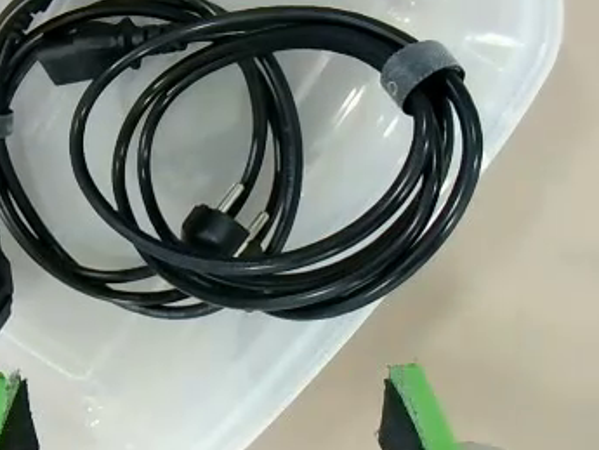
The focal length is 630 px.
For this image, determine the depth of the spot at (111, 106). In cm, please. Format: JSON
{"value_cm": 27.5}
please estimate depth for the spot at (183, 216)
In cm, please. Format: JSON
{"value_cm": 29.4}
If you stretched a string from the spot at (242, 132) straight to the spot at (235, 327), how long would it be, in cm? Format: JSON
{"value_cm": 10.0}
Report the depth value at the spot at (306, 132). In cm, please. Format: JSON
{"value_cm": 28.7}
What's the length of the vector from the spot at (111, 106) to the spot at (285, 160), in cm? Format: JSON
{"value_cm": 8.8}
depth of the spot at (285, 160)
In cm, please. Format: JSON
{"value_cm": 25.2}
How far is the spot at (235, 327) from me, looking through this camera, in cm? Format: JSON
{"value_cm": 31.6}
